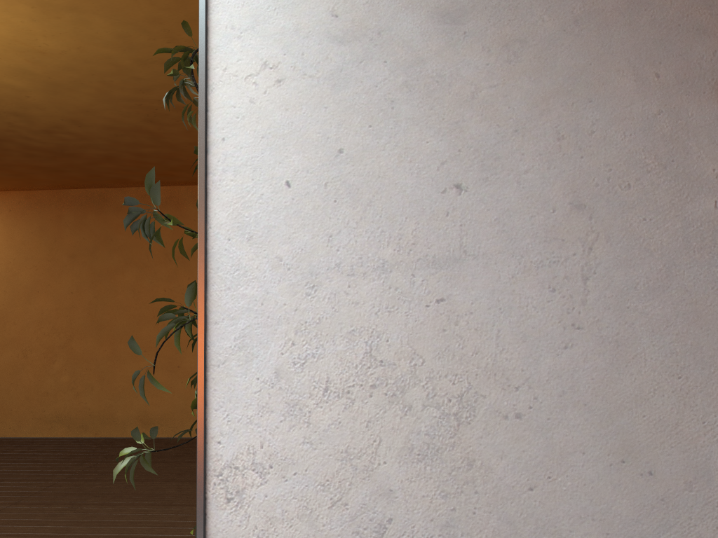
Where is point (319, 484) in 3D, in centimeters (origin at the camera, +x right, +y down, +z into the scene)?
(-10, 53, 153)

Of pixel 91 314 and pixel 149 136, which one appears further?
pixel 91 314

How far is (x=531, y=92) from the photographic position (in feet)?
5.10

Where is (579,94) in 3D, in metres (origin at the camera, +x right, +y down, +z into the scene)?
(0.55, -0.43, 1.55)

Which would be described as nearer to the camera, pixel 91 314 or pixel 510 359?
pixel 510 359

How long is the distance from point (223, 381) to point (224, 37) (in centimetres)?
89

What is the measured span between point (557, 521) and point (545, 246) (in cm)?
66

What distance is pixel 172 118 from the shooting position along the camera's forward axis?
4.98 metres

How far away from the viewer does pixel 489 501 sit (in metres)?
1.49

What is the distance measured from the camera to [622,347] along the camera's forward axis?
1.49 metres

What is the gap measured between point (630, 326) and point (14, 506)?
15.8 ft

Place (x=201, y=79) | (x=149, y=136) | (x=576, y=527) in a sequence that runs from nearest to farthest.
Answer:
(x=576, y=527)
(x=201, y=79)
(x=149, y=136)

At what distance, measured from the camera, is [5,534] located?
407 centimetres

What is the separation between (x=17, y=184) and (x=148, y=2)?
5146 millimetres

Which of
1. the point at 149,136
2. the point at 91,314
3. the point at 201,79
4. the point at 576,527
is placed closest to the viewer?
the point at 576,527

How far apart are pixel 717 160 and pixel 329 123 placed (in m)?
0.95

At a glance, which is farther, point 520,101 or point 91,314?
point 91,314

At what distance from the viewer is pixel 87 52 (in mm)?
3724

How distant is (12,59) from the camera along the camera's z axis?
3.81 meters

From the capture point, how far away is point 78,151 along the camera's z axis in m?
5.92

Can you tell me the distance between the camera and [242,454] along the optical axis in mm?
1545

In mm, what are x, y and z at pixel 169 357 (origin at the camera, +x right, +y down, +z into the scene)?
(-2256, 1055, 7397)

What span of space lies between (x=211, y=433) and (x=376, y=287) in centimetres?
55
